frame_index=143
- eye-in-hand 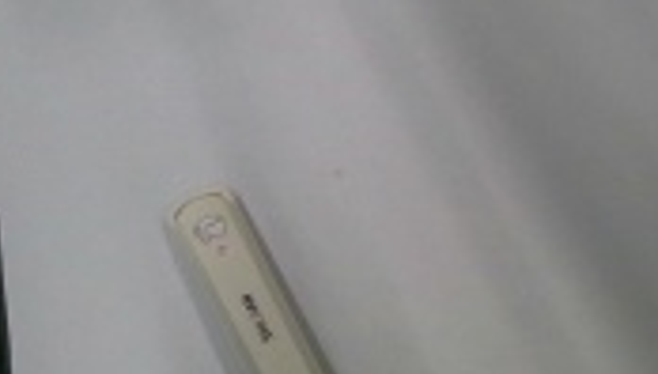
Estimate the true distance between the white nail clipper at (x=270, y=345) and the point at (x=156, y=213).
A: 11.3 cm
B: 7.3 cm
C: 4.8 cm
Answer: C
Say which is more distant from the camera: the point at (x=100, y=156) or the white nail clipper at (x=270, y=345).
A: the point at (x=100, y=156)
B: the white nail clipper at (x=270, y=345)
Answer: A
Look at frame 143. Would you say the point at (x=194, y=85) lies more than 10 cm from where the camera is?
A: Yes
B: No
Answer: A
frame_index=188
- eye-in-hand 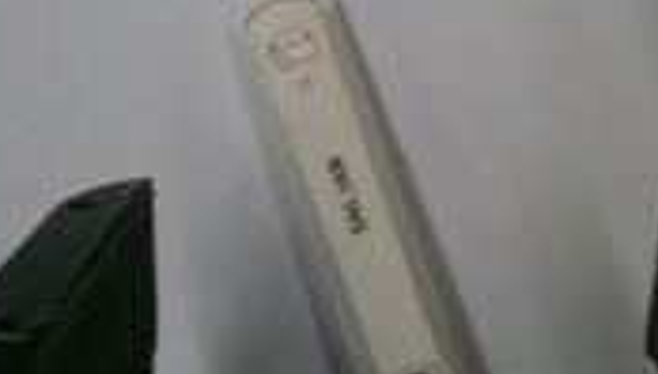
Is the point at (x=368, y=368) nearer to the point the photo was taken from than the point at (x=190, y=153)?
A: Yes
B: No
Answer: A
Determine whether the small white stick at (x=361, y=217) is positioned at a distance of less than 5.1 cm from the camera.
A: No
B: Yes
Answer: A
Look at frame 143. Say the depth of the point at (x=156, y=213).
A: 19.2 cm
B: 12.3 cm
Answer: A
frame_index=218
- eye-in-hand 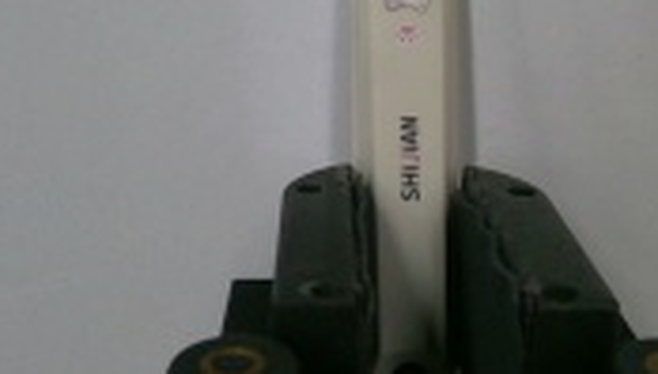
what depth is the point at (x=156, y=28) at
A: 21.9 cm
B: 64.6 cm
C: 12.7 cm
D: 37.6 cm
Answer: C
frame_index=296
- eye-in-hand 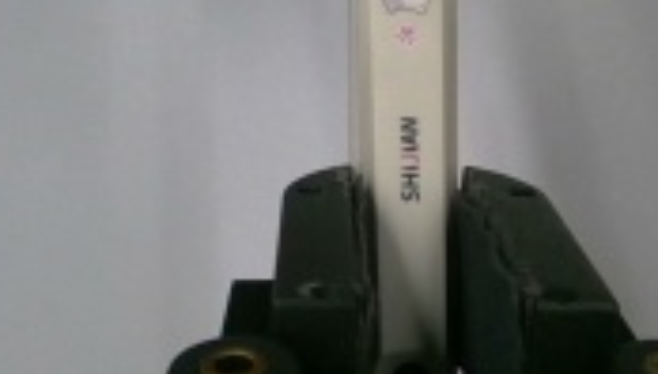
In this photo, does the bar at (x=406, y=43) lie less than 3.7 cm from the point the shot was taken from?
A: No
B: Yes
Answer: A
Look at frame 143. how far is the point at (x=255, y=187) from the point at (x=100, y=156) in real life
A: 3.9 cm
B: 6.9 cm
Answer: A
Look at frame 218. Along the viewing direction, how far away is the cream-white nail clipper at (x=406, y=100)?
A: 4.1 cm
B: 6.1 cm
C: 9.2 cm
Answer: C
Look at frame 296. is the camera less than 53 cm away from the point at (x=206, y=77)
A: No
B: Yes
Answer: B
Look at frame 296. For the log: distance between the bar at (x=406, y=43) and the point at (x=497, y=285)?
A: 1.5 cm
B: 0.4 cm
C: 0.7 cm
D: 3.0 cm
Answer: D
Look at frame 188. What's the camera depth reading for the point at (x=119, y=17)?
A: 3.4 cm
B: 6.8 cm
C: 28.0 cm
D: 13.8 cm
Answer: D
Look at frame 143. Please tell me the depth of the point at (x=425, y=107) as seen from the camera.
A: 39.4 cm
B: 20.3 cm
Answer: B
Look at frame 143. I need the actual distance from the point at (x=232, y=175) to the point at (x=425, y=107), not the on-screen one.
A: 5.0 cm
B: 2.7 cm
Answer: A
